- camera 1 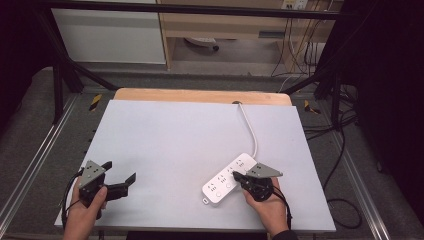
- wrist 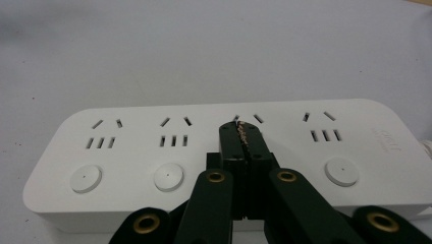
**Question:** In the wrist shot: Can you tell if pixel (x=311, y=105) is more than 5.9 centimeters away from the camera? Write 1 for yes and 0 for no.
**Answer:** 1

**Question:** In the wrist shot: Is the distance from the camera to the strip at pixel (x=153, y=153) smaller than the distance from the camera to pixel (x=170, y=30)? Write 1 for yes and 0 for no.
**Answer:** 1

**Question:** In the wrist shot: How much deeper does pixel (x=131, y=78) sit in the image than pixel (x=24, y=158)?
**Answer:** 5.6 centimeters.

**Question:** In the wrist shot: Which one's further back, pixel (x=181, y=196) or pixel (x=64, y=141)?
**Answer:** Pixel (x=64, y=141).

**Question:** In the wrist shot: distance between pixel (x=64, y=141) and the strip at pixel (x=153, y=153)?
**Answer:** 5.2 centimeters.

